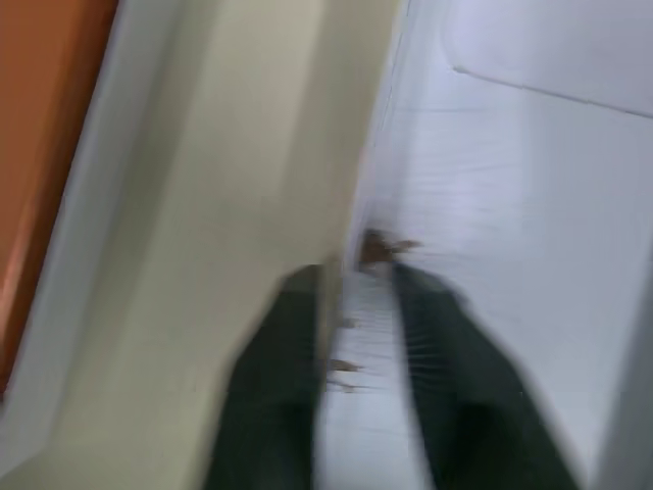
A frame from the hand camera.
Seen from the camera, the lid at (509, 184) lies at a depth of 0.114 metres.
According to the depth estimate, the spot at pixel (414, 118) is 0.114 metres from the camera.
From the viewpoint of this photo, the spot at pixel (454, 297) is 0.080 metres away.
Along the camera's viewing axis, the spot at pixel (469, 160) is 0.114 metres out.
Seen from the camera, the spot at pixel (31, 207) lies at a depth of 0.084 metres.
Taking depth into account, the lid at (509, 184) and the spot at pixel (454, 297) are 0.051 metres apart.
